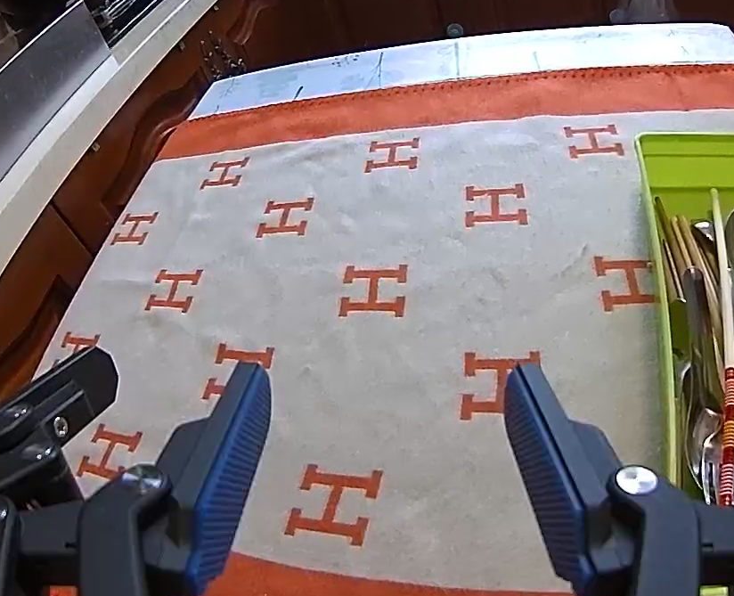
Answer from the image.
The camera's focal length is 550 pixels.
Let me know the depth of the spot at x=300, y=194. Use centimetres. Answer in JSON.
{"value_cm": 46.6}

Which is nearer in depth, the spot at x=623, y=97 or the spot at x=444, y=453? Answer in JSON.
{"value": "spot at x=444, y=453"}

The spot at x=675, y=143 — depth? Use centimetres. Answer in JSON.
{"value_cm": 32.8}

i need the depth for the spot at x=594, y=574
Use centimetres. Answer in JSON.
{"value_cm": 6.8}

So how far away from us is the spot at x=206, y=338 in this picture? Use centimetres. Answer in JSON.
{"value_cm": 39.2}

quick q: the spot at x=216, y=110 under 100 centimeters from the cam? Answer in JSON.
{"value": true}

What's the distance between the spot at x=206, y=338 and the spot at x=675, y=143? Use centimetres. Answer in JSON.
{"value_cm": 36.8}

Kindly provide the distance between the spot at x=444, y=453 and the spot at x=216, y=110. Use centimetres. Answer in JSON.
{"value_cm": 51.5}

